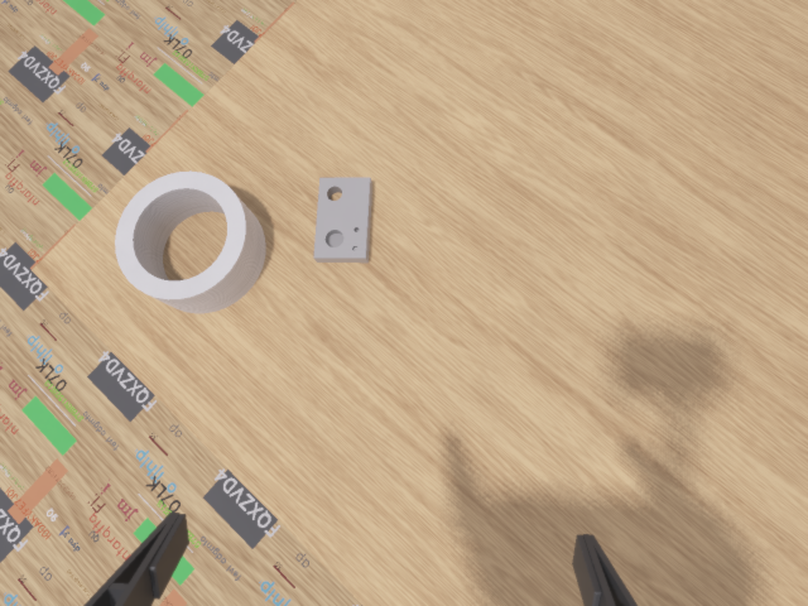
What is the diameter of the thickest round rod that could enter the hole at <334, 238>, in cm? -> 1.5
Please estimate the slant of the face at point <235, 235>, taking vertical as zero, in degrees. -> 90
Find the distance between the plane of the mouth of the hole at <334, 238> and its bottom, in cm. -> 0.8
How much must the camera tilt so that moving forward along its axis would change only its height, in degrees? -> 15
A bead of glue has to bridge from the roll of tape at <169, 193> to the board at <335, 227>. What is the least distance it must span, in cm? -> 4.5
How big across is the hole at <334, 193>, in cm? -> 1.3
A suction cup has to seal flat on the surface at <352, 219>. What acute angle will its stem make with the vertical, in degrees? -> 0
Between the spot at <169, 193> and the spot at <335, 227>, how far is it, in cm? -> 13.3
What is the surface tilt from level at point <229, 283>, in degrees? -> 89
